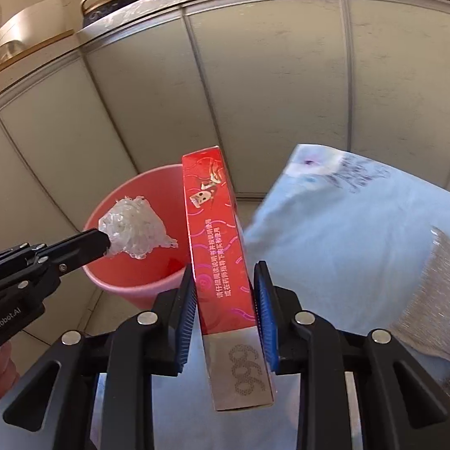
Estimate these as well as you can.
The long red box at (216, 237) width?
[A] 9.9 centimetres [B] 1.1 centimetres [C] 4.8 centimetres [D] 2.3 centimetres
D
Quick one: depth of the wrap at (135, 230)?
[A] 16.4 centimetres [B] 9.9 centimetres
A
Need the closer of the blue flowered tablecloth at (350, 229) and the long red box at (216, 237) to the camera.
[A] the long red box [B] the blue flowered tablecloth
A
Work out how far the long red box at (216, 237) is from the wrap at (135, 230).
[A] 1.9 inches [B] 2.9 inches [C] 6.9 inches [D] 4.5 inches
B
